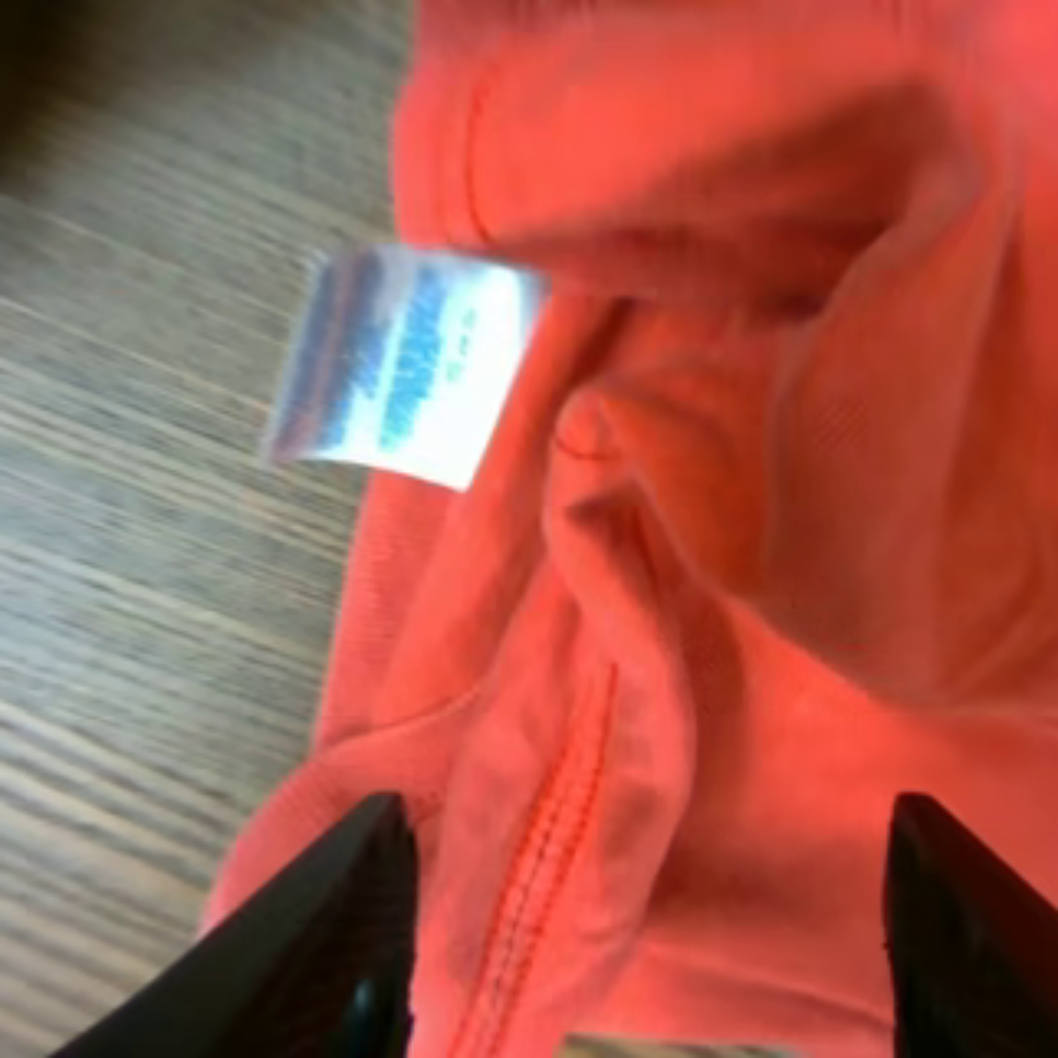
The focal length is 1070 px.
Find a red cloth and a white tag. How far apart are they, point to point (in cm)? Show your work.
Red cloth: at (1010, 501), depth ≈ 16.2 cm
White tag: at (418, 317), depth ≈ 15.4 cm
Difference across the image ≈ 9.2 cm
Depth difference = 16.2 - 15.4 = 0.8 cm
Straight-line distance = √(difference across the image² + depth difference²) = √(9.2² + 0.8²) = 9.2 cm
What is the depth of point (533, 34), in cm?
14.7
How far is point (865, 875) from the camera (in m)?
0.175
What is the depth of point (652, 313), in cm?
15.7
